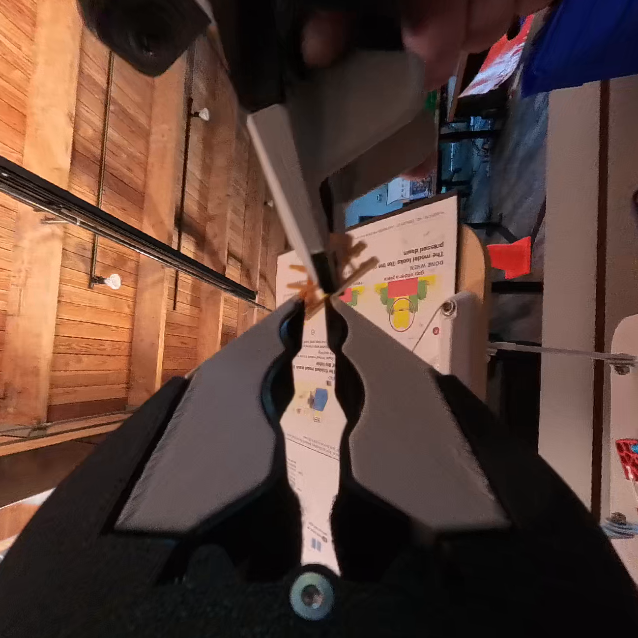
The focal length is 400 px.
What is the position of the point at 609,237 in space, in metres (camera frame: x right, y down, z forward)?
(0.302, -0.083, 0.414)

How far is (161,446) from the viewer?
0.248 ft

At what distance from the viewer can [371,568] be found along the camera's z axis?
31.2 centimetres

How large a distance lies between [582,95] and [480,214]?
195.62 inches

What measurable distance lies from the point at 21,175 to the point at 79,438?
1567 millimetres

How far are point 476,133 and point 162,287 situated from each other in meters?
3.692

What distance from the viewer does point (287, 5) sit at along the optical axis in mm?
122

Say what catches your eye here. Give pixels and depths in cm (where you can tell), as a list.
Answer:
- blurred orange connector (309, 288)
- black rail (95, 212): 272.2 cm

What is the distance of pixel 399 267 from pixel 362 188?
0.188m

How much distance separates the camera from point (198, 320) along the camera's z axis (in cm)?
499.3

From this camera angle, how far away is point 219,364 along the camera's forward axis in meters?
0.099

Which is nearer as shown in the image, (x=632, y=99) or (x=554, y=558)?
(x=554, y=558)

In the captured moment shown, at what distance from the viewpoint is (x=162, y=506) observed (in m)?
0.065

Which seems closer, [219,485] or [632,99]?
[219,485]

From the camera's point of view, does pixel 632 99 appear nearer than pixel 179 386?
No

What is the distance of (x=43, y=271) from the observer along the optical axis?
258.7cm

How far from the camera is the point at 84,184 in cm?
323.5

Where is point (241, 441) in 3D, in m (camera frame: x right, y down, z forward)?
(-0.015, 0.024, 0.076)
